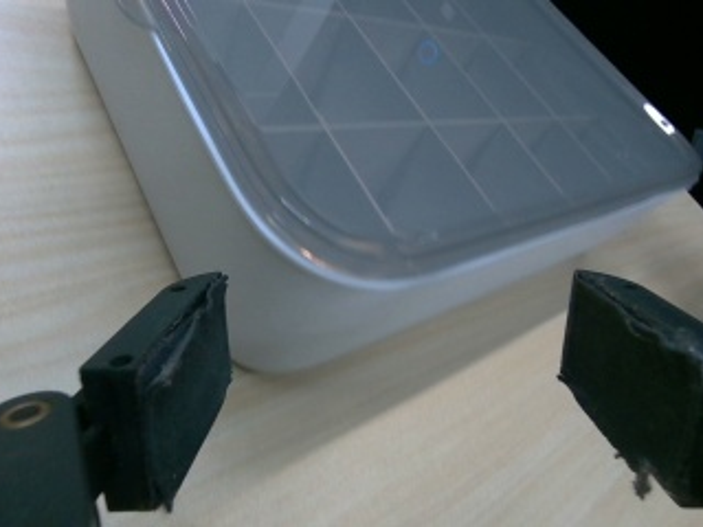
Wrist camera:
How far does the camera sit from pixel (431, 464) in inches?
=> 7.6 in.
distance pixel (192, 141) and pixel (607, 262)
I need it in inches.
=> 12.7 in.
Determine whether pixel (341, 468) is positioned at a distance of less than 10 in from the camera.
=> Yes.
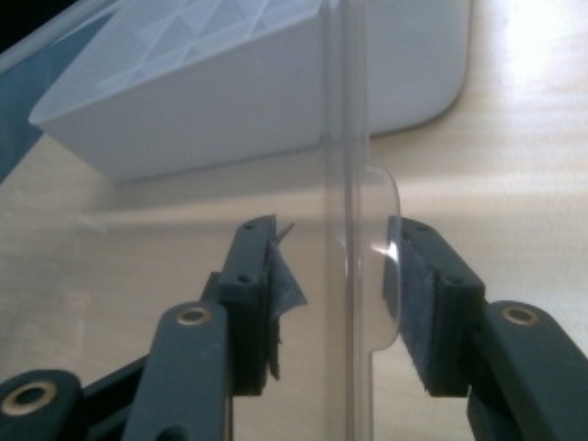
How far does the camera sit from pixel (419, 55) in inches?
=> 7.3 in.
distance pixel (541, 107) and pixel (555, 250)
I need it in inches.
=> 3.0 in.
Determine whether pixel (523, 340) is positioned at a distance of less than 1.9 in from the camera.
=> No.
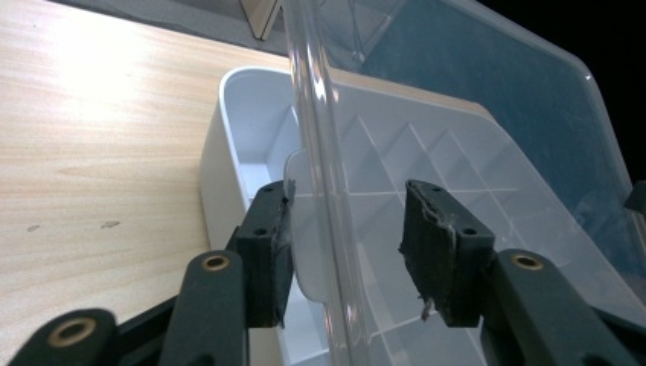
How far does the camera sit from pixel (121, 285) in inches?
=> 6.7 in.
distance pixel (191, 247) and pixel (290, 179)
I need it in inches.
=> 5.3 in.
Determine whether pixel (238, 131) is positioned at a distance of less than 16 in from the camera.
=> Yes.
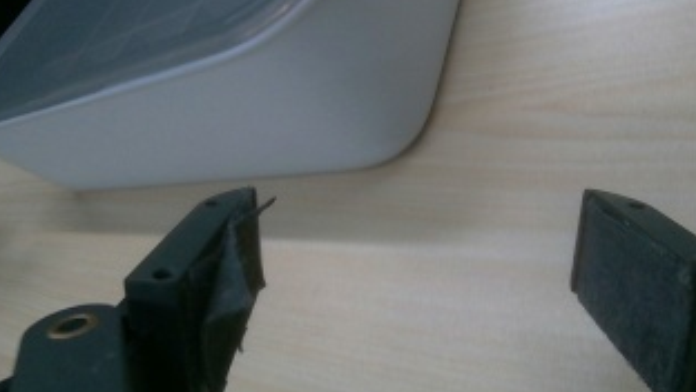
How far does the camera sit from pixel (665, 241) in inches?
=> 2.7 in.
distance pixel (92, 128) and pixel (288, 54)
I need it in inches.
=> 5.3 in.
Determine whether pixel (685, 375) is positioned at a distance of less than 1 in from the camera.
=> No.
